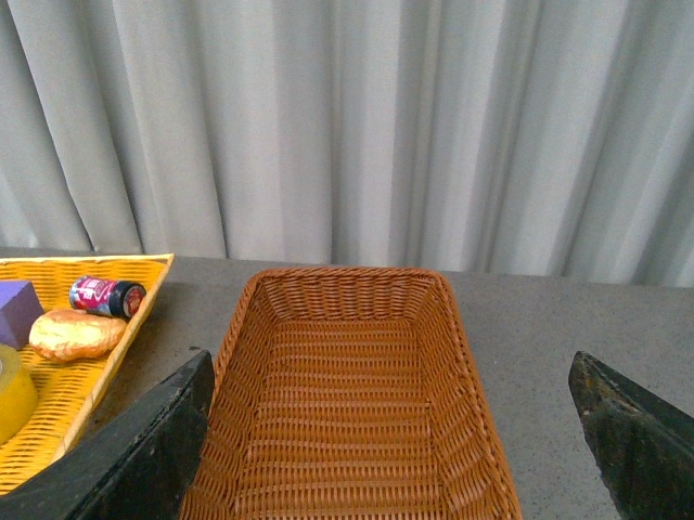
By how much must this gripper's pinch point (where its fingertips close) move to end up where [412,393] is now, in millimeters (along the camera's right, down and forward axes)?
(59, 110, 343)

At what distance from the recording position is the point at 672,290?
0.648 meters

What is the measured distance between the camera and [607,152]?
605 mm

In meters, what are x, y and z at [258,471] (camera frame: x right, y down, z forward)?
(-0.076, 0.176, 0.366)

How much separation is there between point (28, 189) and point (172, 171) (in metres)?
0.239

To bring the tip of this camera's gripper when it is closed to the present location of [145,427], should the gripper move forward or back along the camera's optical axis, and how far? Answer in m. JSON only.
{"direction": "back", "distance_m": 0.025}

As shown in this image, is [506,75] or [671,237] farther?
[671,237]

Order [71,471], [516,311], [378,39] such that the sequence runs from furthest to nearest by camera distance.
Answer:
[516,311], [378,39], [71,471]

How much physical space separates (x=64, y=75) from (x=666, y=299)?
2.904 ft

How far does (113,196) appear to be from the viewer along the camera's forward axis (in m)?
0.657

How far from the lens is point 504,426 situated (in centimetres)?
42.2

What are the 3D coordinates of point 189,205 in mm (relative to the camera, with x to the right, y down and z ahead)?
(-239, -91, 651)

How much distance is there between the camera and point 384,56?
52.6 centimetres

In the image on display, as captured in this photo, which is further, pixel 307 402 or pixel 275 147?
pixel 275 147

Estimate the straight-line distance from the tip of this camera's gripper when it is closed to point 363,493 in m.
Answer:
0.300

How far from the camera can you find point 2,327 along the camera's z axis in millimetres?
480

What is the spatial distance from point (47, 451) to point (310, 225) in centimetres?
41.7

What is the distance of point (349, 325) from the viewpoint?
1.767 ft

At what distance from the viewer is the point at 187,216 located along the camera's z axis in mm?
664

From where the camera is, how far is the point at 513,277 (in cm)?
67.4

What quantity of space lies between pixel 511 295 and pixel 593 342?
12.9 centimetres

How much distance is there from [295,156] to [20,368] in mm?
394

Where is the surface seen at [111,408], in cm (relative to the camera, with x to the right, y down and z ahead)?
(-24.2, 14.7, 43.8)

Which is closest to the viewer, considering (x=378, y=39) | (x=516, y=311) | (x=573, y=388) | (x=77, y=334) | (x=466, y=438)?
(x=573, y=388)

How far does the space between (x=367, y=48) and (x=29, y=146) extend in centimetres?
49.7

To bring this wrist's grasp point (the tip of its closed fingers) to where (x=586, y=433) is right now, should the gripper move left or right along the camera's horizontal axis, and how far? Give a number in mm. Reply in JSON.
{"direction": "right", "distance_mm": 43}

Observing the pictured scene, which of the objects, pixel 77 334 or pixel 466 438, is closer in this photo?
pixel 466 438
